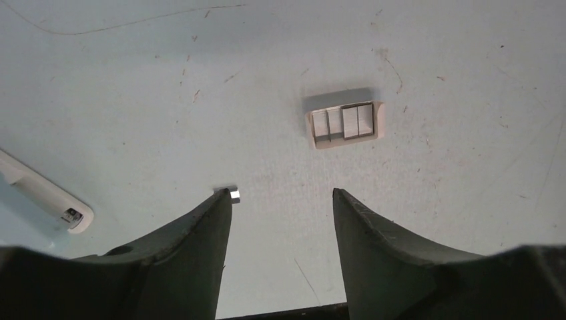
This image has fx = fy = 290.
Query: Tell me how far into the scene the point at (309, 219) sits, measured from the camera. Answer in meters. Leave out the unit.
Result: 0.281
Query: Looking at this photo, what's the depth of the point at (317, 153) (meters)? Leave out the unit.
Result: 0.256
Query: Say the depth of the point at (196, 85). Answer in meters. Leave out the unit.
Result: 0.226
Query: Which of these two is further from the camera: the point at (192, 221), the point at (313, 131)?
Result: point at (313, 131)
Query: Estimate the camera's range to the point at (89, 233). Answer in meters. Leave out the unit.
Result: 0.268
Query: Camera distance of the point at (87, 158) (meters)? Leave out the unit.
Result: 0.241
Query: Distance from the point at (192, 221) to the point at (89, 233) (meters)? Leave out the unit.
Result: 0.232
